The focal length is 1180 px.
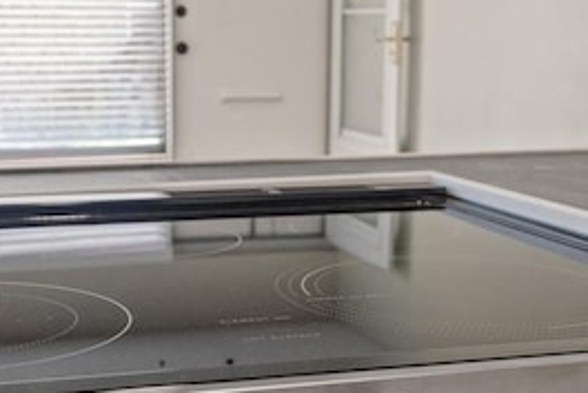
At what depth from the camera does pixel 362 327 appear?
2.52ft

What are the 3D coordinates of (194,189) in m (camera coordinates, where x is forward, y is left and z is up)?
(1.21, 0.10, 0.01)

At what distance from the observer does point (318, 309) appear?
82cm

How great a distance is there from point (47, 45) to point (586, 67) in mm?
2418

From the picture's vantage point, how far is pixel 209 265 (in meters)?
0.97

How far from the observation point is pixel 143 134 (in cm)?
513

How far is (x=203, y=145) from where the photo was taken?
17.0ft

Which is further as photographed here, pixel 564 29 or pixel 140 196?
pixel 564 29

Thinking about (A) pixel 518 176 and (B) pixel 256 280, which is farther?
(A) pixel 518 176

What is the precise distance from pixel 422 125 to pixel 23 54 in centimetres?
171

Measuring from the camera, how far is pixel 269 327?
77 cm

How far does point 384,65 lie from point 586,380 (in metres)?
4.02

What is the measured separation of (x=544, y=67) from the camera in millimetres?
3646

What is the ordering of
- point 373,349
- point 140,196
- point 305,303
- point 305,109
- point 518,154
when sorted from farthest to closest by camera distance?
point 305,109
point 518,154
point 140,196
point 305,303
point 373,349

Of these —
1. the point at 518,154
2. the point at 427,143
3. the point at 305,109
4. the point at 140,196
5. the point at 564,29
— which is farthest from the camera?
the point at 305,109

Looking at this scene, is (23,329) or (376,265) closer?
(23,329)

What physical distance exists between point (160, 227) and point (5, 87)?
13.0ft

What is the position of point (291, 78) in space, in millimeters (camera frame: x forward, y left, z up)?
(5254, 13, 519)

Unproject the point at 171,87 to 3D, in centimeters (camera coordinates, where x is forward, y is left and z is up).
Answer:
(508, 53, 47)

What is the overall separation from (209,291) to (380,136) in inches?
152

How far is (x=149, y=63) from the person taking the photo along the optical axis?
16.7ft

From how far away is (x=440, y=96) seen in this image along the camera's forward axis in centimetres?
435

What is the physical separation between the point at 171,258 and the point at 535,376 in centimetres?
39
